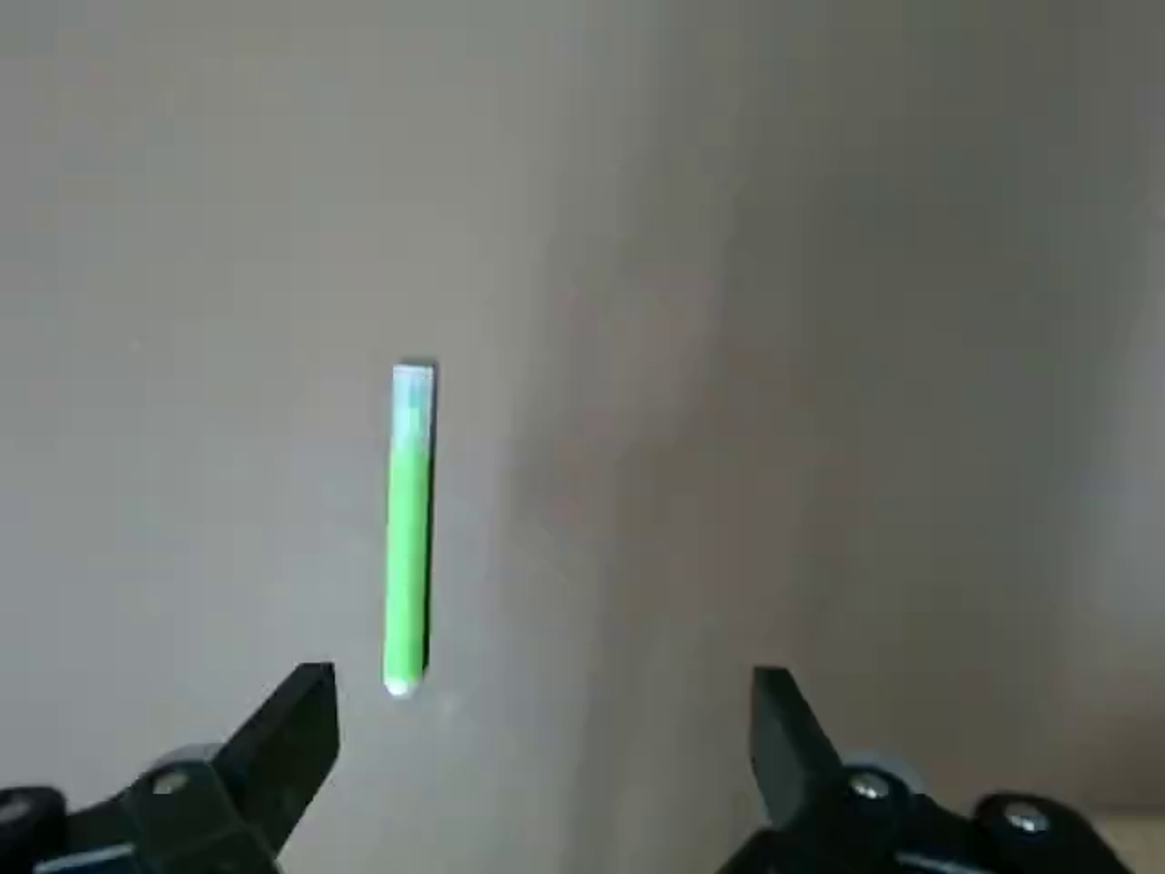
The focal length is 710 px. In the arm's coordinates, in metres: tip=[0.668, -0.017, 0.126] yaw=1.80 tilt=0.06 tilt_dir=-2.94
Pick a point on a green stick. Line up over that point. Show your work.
Green stick: at (410, 528)
Spot straight below the gripper: (570, 552)
Error right in the image ≈ -0.063 m
Error up in the image ≈ 0.010 m
Image right, in the arm's axes = (cos(yaw), sin(yaw)) = (cos(1.80), sin(1.80)) = (-0.227, 0.974)
Image up, in the arm's axes = (-sin(yaw), cos(yaw)) = (-0.974, -0.227)
Move = error right × image right + error up × image up = -0.063 × (-0.227, 0.974) + 0.010 × (-0.974, -0.227) = (0.005, -0.064) m
New position = tip + move = (0.668, -0.017) + (0.005, -0.064) = (0.673, -0.081) m
Distance to move = √(0.005² + (-0.064)²) = 0.064 m
Already lined up (within 0.02 m)? 0.064 ≥ 0.02, so no
